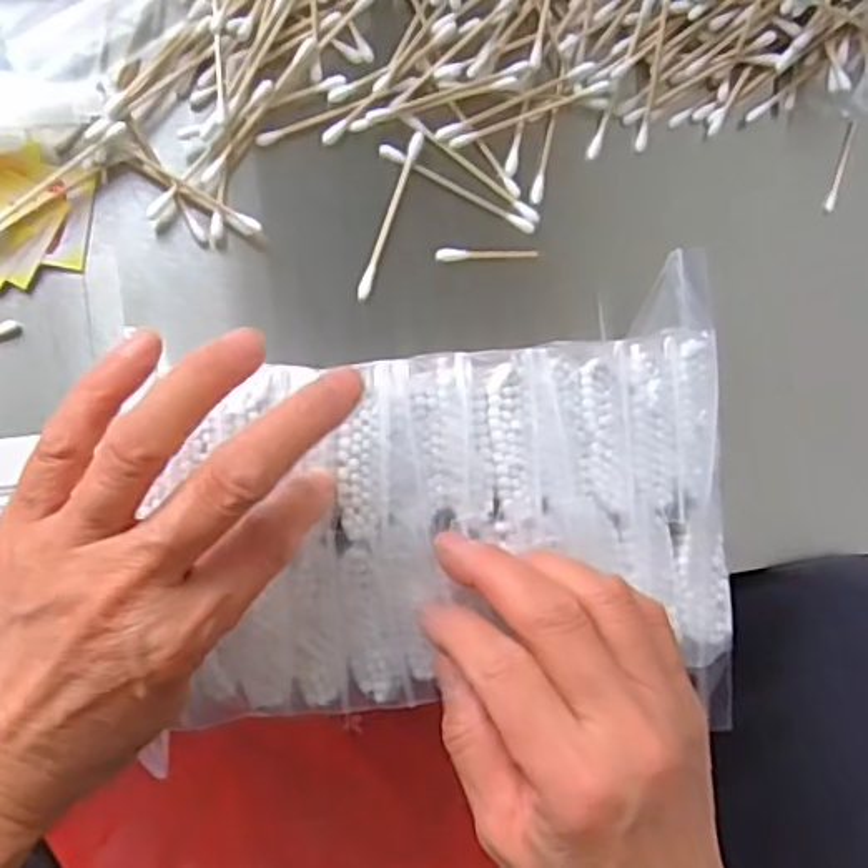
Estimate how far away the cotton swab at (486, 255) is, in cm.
39.7
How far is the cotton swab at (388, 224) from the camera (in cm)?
39.3
